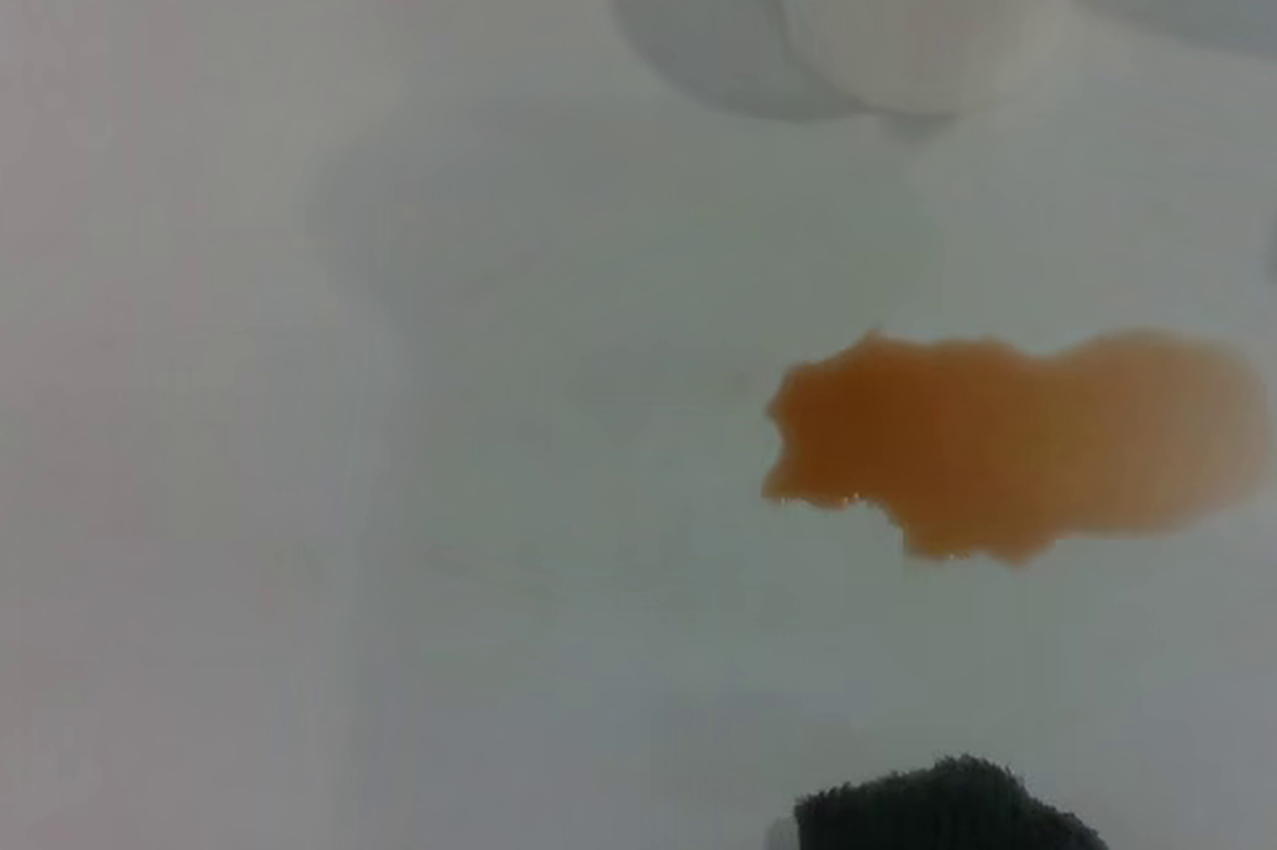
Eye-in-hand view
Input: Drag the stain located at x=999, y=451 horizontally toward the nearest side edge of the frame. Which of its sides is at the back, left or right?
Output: Left.
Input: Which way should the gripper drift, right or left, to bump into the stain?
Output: Right.
